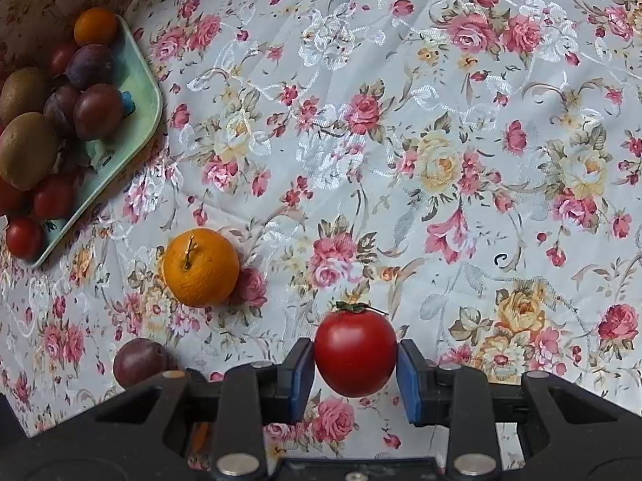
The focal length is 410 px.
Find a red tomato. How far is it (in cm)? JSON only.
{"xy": [24, 238], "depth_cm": 22.7}
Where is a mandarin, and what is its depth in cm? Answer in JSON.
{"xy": [199, 262], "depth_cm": 19.0}
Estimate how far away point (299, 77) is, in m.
0.219
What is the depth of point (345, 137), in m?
0.213
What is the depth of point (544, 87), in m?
0.196
